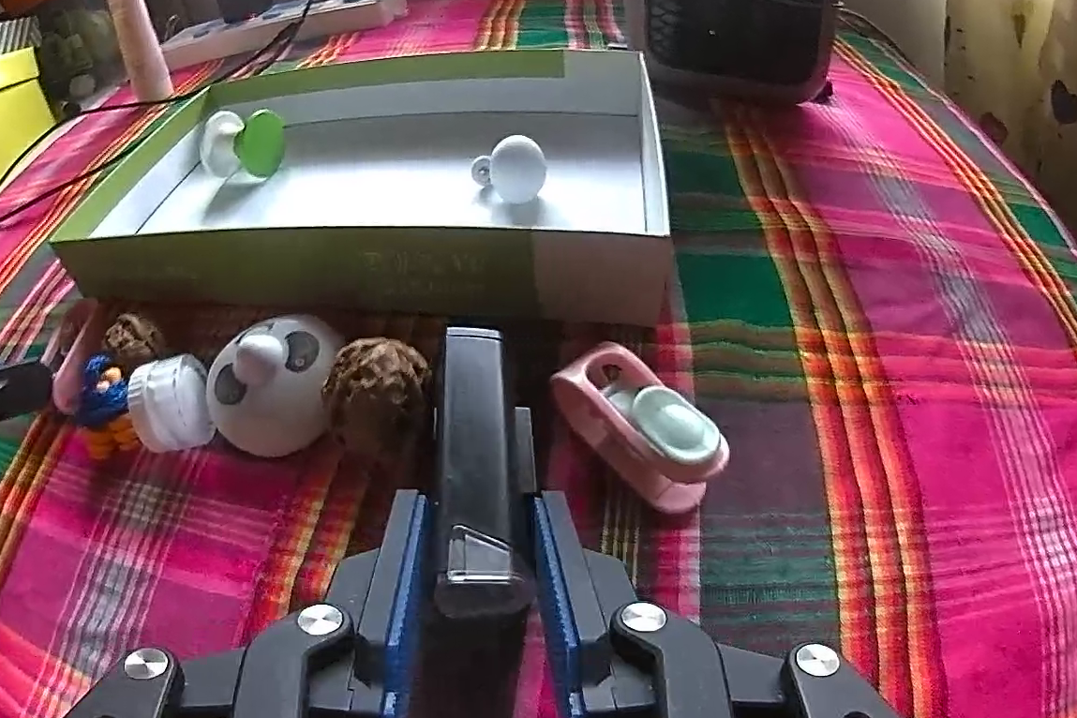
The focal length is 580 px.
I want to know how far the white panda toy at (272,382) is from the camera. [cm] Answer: Depth: 15.2cm.
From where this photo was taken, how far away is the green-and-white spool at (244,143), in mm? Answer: Looks like 241mm.
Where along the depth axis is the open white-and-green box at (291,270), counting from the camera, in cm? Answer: I'd estimate 18.0cm.
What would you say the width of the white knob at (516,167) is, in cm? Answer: It measures about 2.5cm.
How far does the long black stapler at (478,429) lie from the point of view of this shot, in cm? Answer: About 12.3cm from the camera.
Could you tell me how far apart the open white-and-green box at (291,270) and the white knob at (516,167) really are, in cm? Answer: It's about 8.9cm.
